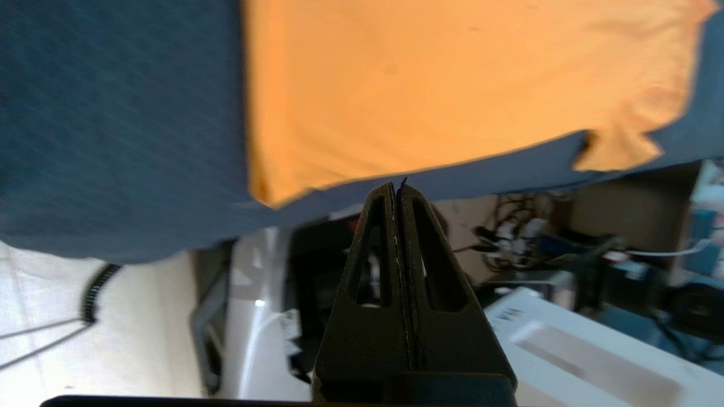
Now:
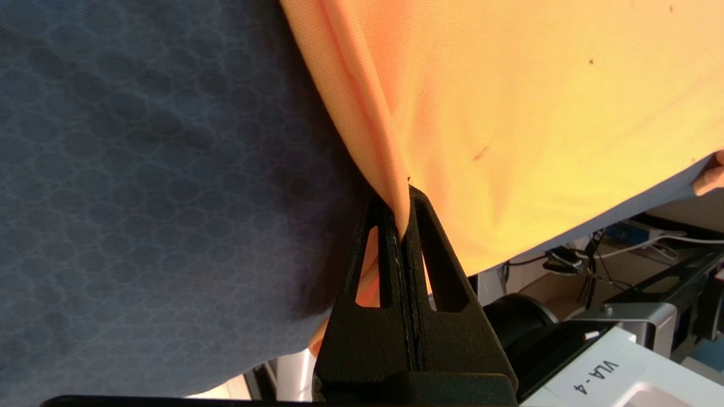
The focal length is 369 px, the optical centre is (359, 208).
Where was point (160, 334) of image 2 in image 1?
[163, 150]
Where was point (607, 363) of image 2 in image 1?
[511, 309]
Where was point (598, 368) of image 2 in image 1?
[503, 313]
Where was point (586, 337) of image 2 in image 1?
[495, 291]
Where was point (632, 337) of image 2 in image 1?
[535, 293]
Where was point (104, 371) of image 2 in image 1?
[121, 171]
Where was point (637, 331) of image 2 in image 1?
[540, 290]
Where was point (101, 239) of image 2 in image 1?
[141, 60]
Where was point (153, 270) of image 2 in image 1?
[167, 93]
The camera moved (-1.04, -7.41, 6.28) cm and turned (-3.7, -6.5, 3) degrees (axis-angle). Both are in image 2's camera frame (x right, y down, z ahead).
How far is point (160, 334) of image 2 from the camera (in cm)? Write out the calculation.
In image 1: (163, 150)
Lens distortion: small
Corrected for the turn = (163, 150) rotated by (3.7, 6.5, -3) degrees = (209, 138)
Shift in y = 138 - 334 = -196 px
Pixels from centre = 138 - 208 = -70 px
Depth = (focal length * move down - pixels from centre * move ahead) / shift = (369 * (-7.41) - (-70) * 6.28) / (-196) = (-2734.29 - (-439.6)) / (-196) = -2294.69 / (-196) = 11.7 cm
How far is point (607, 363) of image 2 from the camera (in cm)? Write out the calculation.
In image 1: (511, 309)
Lens distortion: small
Corrected for the turn = (511, 309) rotated by (3.7, 6.5, -3) degrees = (565, 279)
Shift in y = 279 - 363 = -84 px
Pixels from centre = 279 - 208 = 71 px
Depth = (focal length * move down - pixels from centre * move ahead) / shift = (369 * (-7.41) - 71 * 6.28) / (-84) = (-2734.29 - 445.88) / (-84) = -3180.17 / (-84) = 37.9 cm
